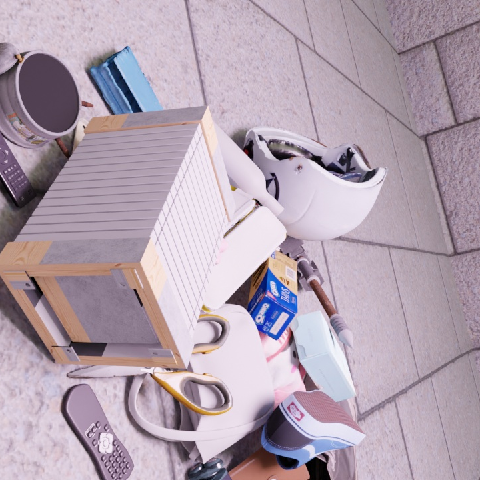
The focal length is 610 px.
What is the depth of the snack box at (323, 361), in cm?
96.3
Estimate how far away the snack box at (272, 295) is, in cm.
94.7
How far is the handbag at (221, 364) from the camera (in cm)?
78.4
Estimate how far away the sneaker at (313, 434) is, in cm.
85.9
